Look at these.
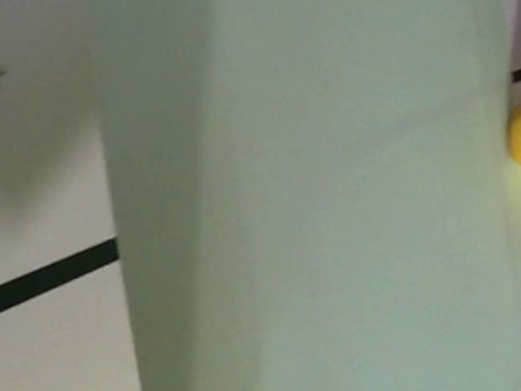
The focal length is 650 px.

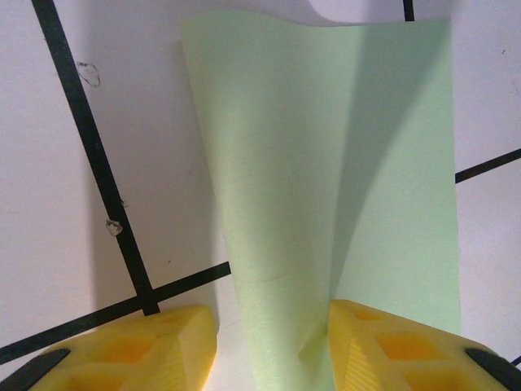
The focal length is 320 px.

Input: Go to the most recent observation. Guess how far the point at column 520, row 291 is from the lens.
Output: 146 mm.
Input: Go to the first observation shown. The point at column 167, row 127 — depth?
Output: 119 mm.
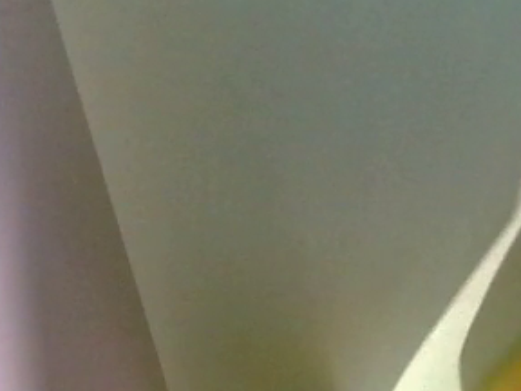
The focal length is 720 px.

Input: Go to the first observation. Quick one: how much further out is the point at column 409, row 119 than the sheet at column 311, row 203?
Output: 24 mm.
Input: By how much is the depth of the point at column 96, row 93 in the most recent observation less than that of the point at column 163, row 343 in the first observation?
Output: 46 mm.
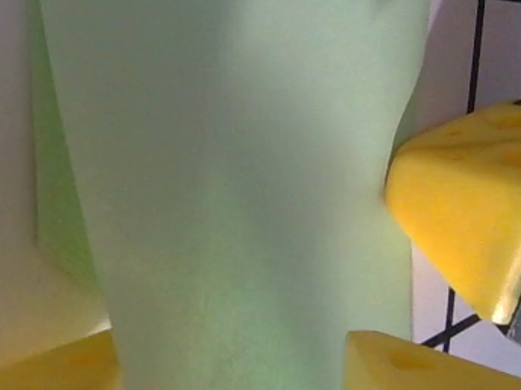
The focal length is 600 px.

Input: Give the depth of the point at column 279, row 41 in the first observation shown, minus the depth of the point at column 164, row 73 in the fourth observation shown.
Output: 41 mm.
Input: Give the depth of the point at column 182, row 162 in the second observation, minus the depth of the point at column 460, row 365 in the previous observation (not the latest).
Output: -24 mm.
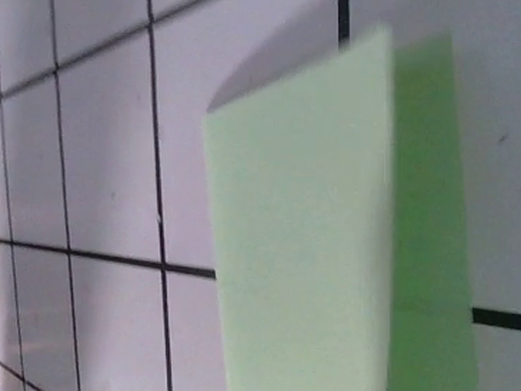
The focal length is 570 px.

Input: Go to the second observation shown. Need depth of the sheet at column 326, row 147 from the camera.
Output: 94 mm.
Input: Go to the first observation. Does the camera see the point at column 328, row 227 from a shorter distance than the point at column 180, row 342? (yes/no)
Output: No.
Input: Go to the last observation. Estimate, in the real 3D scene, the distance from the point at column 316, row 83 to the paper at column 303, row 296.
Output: 64 mm.
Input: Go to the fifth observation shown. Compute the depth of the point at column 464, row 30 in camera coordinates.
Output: 136 mm.
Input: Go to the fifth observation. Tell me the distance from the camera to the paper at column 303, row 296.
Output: 176 mm.
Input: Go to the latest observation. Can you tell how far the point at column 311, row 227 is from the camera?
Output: 173 mm.
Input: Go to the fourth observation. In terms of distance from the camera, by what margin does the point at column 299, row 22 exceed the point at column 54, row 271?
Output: 23 mm.
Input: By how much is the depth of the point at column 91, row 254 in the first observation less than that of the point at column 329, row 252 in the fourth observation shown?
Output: 25 mm.
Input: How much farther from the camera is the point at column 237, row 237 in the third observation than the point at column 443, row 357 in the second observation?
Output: 21 mm.
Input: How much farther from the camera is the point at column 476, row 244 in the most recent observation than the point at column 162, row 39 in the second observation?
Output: 59 mm.
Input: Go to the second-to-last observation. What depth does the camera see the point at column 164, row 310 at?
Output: 105 mm.
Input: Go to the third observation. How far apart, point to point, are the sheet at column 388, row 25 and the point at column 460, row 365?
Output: 52 mm.
